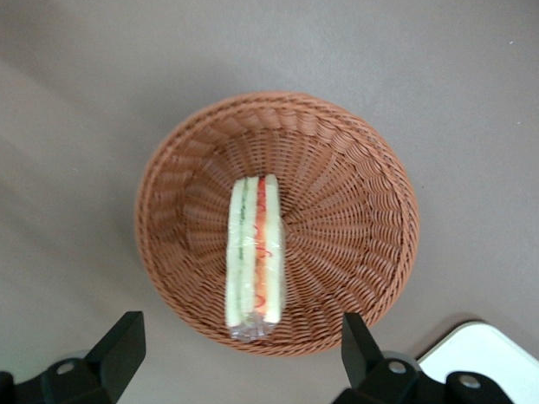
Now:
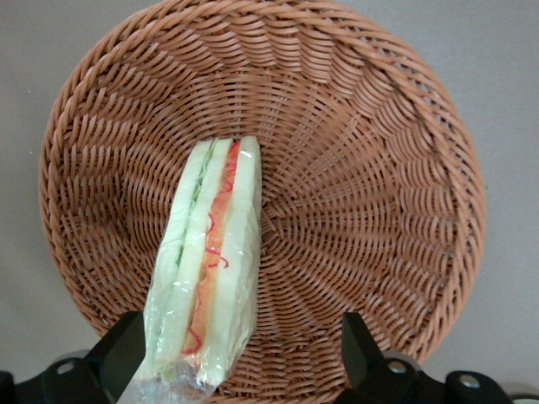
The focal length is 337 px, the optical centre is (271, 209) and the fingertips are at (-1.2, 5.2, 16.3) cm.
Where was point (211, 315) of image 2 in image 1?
[267, 284]
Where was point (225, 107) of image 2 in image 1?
[251, 157]
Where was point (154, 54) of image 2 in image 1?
[207, 131]
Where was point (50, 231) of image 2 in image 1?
[144, 251]
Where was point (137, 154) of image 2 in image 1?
[192, 192]
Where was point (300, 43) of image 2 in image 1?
[296, 118]
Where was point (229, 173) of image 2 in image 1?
[261, 199]
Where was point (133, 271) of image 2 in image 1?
[194, 272]
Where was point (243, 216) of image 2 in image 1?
[275, 225]
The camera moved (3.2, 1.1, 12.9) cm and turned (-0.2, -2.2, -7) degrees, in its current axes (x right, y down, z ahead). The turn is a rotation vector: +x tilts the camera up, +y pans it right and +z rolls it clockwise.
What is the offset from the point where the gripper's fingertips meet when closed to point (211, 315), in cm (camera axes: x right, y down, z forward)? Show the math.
In image 1: (267, 284)
Lens distortion: small
With the camera's turn undone = (267, 284) rotated by (0.2, 2.2, 7) degrees = (271, 282)
Disparity in x = 271 - 211 = 60 px
Pixels from centre = 271 - 271 = 0 px
Depth = (focal length · move right - pixels from centre · move ahead) / disparity = (337 · 3.2 - 0 · 12.9) / 60 = (1078.4 - 0) / 60 = 1078.4 / 60 = 18.0 cm
Right of the camera = (x - centre x) · depth / focal length = (211 - 271) · 18.0 / 337 = -3.2 cm
Down from the camera = (y - centre y) · depth / focal length = (315 - 209) · 18.0 / 337 = 5.7 cm
Offset = (right, down, depth) - fingertips = (-3.2, 5.7, 18.0) - (-1.2, 5.2, 16.3) = (-2.0, 0.5, 1.7) cm
Would the fingertips close on that exact spot? no
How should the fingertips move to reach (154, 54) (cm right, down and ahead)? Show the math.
In image 1: (207, 131)
Lens distortion: small
With the camera's turn undone = (207, 131) rotated by (0.2, 2.2, 7) degrees = (230, 124)
Disparity in x = 230 - 154 = 76 px
Pixels from centre = 230 - 271 = -41 px
Depth = (focal length · move right - pixels from centre · move ahead) / disparity = (337 · 3.2 - (-41) · 12.9) / 76 = (1078.4 - (-528.9)) / 76 = 1607.3 / 76 = 21.1 cm
Right of the camera = (x - centre x) · depth / focal length = (154 - 271) · 21.1 / 337 = -7.3 cm
Down from the camera = (y - centre y) · depth / focal length = (54 - 209) · 21.1 / 337 = -9.7 cm
Offset = (right, down, depth) - fingertips = (-7.3, -9.7, 21.1) - (-1.2, 5.2, 16.3) = (-6.1, -14.9, 4.8) cm
Would the fingertips close on that exact spot? no
